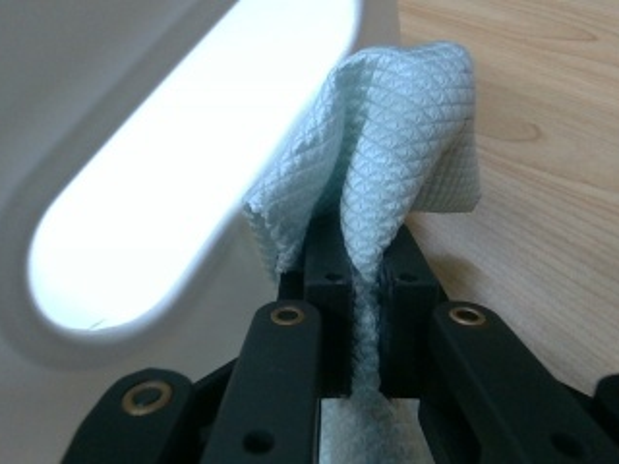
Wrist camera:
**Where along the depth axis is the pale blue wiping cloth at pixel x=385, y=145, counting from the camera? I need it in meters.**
0.090

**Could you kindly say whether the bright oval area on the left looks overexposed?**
Yes, it looks overexposed.

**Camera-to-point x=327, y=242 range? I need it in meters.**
0.094

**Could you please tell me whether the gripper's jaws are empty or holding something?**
The gripper's jaws are holding something between them.

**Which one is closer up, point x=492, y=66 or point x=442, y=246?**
point x=442, y=246

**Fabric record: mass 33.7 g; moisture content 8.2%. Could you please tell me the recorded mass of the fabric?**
33.7 g

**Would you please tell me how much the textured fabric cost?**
I can't tell its price from the photo.

